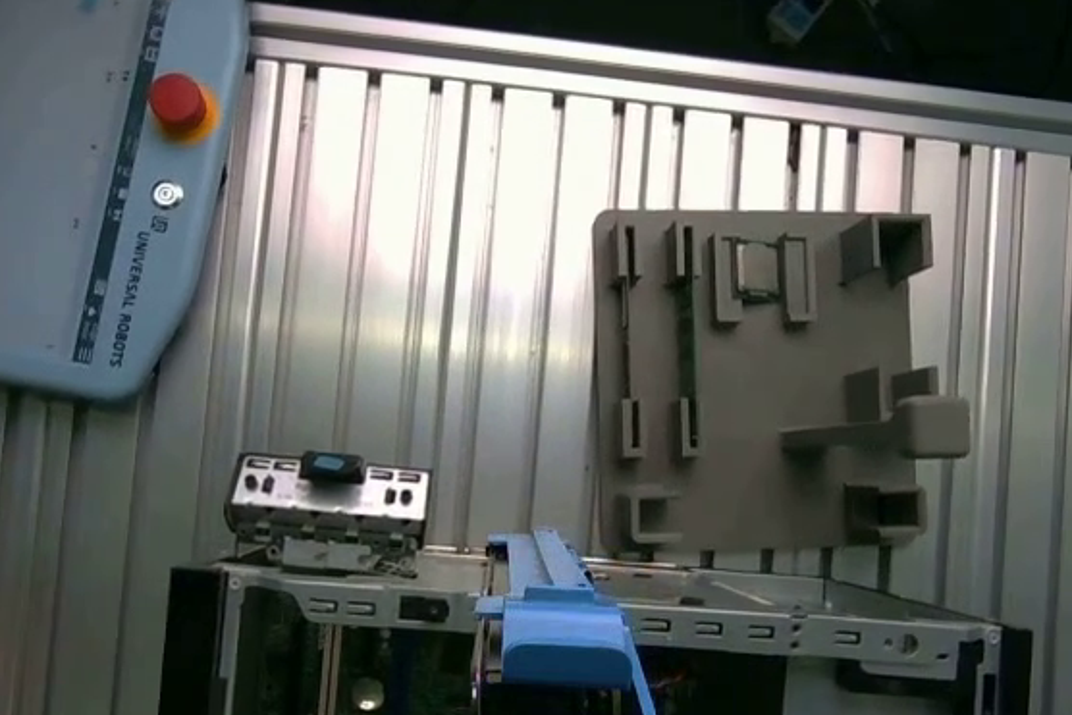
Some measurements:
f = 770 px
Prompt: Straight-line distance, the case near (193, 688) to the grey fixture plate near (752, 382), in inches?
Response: 14.4 in

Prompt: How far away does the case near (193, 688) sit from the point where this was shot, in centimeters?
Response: 29.8 cm

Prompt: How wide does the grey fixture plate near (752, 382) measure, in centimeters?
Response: 20.5 cm

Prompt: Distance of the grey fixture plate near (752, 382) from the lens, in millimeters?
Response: 487 mm

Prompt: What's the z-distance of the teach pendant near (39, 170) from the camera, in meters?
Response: 0.440 m

